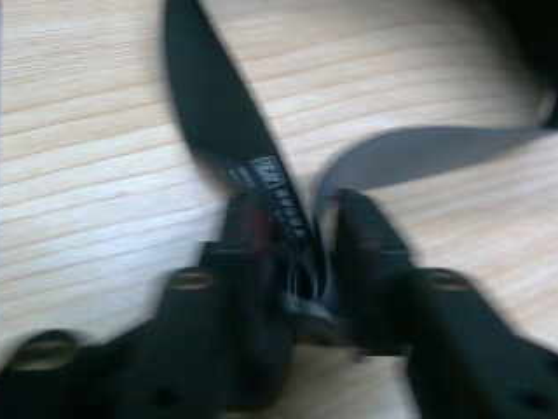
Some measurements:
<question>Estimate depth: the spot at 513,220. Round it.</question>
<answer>About 0.12 m</answer>
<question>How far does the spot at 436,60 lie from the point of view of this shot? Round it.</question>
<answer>About 0.15 m</answer>
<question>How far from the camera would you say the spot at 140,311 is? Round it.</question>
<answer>About 0.10 m</answer>
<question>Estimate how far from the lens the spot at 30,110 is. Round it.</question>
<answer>About 0.13 m</answer>
